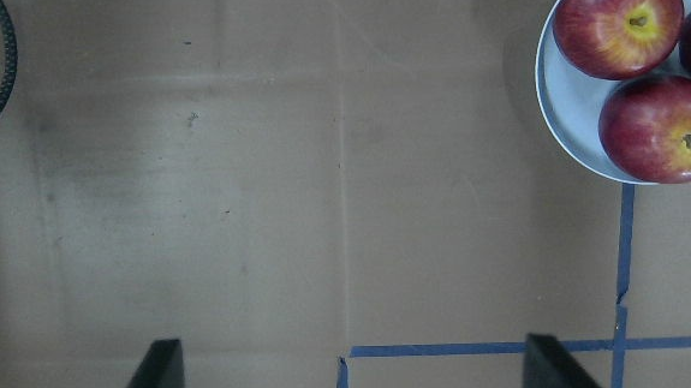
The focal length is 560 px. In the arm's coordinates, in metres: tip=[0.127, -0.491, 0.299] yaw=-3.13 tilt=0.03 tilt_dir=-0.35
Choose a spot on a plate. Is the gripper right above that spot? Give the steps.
Plate: pixel (553, 95)
Where the gripper would land: (336, 186)
Offset right in the picture ≈ 0.169 m
Offset up in the picture ≈ 0.070 m
Picture right, in the arm's axes = (cos(yaw), sin(yaw)) = (cos(-3.13), sin(-3.13)) = (-1.000, -0.012)
Picture up, in the arm's axes = (-sin(yaw), cos(yaw)) = (0.012, -1.000)
Move = offset right × picture right + offset up × picture up = 0.169 × (-1.000, -0.012) + 0.070 × (0.012, -1.000) = (-0.168, -0.072) m
New position = tip + move = (0.127, -0.491) + (-0.168, -0.072) = (-0.041, -0.563) m
Length of the move = √((-0.168)² + (-0.072)²) = 0.183 m
Lined up (within 0.02 m)? 0.183 ≥ 0.02, so no
